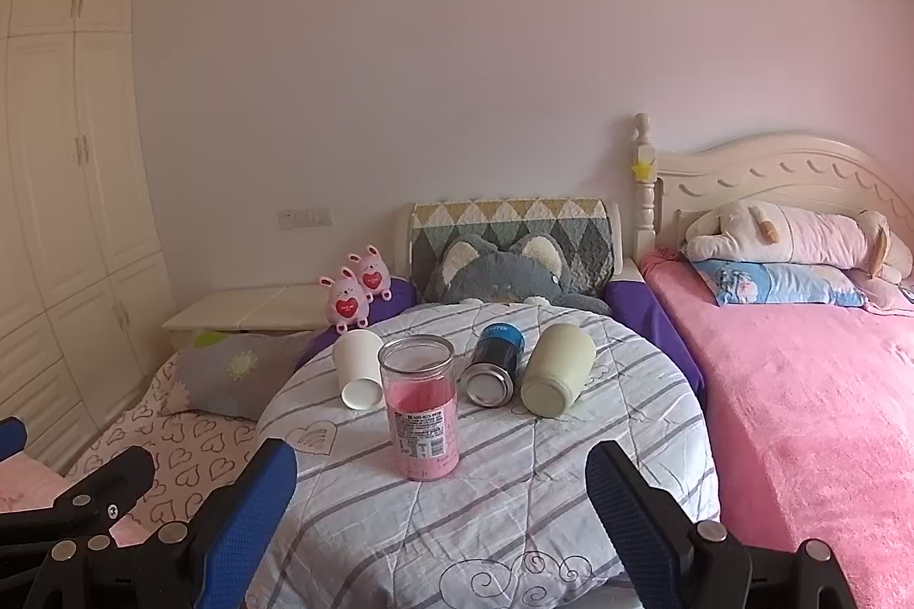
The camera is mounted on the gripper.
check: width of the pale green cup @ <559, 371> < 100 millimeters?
Yep
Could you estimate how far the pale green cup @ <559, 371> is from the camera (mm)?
457 millimeters
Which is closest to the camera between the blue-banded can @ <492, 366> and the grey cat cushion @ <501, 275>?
The blue-banded can
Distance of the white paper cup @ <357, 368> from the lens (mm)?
521 millimeters
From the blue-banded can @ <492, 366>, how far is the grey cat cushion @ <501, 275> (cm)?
76.6 centimeters
